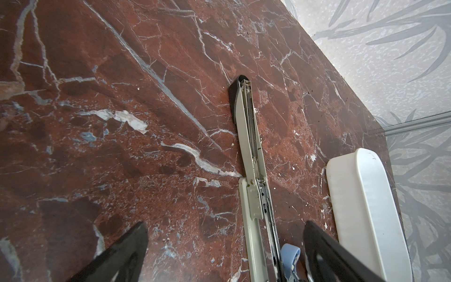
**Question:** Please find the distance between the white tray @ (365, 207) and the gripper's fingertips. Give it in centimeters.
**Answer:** 30.3 centimeters

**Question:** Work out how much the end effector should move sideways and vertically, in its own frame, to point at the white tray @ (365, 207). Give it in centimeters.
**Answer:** right by 24.2 centimeters and down by 12.8 centimeters

